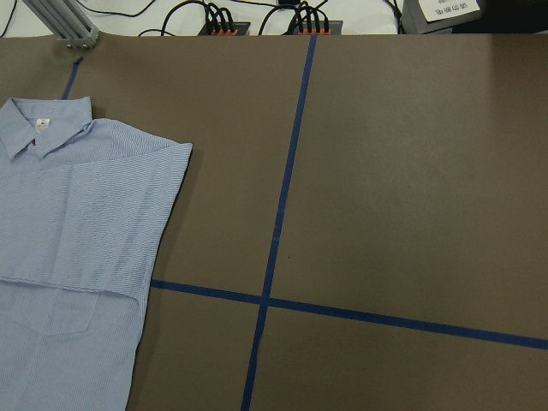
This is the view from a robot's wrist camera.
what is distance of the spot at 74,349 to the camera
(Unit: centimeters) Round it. 50 cm.
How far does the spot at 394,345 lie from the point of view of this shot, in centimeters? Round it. 43 cm.
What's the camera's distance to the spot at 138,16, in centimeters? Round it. 84 cm.
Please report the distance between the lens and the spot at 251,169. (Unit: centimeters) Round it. 54 cm.
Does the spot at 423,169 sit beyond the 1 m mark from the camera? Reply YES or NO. NO.
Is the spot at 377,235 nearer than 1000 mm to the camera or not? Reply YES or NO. YES.
